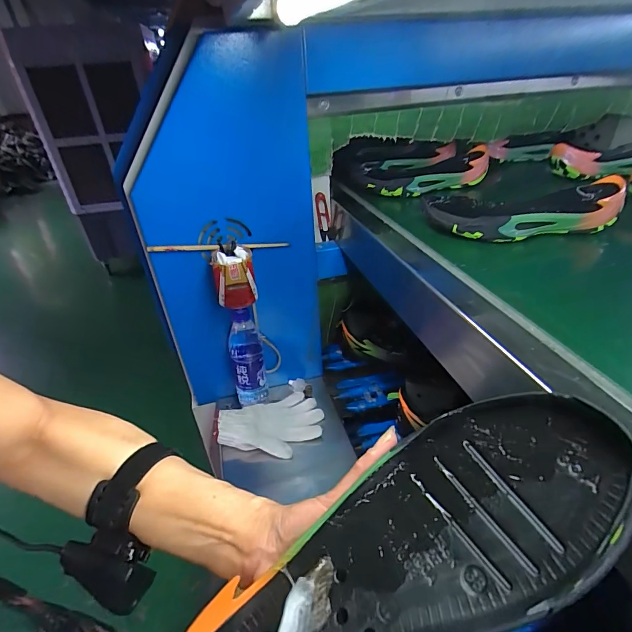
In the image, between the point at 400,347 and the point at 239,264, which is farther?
the point at 400,347

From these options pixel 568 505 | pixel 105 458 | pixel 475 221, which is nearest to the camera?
pixel 568 505

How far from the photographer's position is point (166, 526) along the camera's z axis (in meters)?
0.276

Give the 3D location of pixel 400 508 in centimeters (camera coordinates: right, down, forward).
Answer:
(5.1, 11.6, 22.9)

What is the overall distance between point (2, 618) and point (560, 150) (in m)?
0.969

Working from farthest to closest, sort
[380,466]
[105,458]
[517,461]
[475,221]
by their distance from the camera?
1. [475,221]
2. [105,458]
3. [380,466]
4. [517,461]

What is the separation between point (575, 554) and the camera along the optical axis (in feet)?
0.576

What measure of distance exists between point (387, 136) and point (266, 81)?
217mm

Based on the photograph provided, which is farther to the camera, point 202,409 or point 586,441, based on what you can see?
point 202,409

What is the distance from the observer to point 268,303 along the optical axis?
788 mm

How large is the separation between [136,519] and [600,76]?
94.8 centimetres

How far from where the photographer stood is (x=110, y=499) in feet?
0.926

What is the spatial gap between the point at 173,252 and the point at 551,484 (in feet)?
1.931

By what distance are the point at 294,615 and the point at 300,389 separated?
24.04 inches

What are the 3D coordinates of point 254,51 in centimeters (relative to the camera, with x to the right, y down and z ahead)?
(-8.9, -38.3, 55.1)

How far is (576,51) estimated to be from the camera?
914mm

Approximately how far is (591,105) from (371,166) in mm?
420

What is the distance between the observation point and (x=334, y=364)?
0.936 meters

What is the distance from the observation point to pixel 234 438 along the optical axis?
2.238 feet

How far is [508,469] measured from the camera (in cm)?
21.1

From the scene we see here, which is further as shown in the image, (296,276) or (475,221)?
(296,276)

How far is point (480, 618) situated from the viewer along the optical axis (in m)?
0.177

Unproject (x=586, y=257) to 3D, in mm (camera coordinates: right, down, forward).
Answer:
(369, -80, 519)
